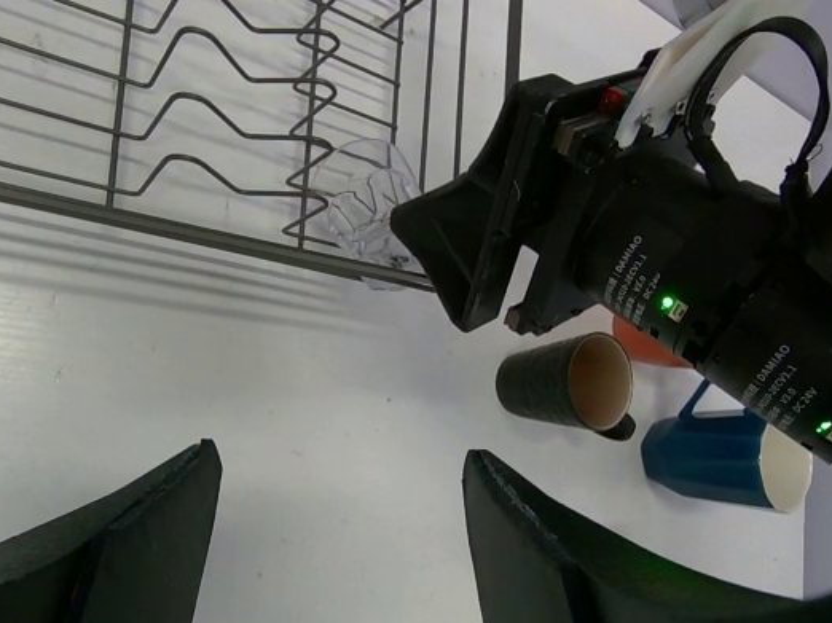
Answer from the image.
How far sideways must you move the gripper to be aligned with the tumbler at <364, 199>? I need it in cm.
Right: 0.2 centimeters.
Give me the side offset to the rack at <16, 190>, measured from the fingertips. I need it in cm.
Left: 16.8 centimeters.
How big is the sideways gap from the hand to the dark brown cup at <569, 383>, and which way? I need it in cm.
Right: 13.9 centimeters.
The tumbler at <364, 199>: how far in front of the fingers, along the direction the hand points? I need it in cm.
Approximately 28.4 centimeters.
